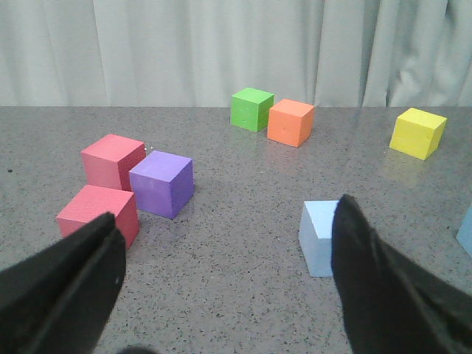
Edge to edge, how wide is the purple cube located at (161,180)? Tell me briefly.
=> The true width of the purple cube located at (161,180) is 9.1 centimeters.
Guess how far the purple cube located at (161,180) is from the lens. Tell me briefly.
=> In this image, the depth of the purple cube located at (161,180) is roughly 44.3 centimeters.
